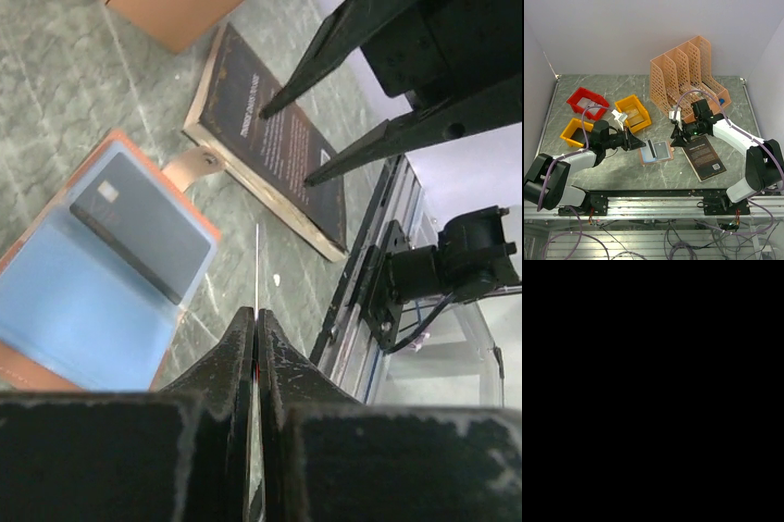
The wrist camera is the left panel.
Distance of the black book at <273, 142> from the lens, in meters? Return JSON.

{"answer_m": 0.39}

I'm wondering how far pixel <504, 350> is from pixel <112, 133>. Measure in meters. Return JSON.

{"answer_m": 1.14}

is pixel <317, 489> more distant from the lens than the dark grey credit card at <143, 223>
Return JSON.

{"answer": false}

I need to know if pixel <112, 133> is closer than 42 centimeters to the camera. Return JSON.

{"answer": true}

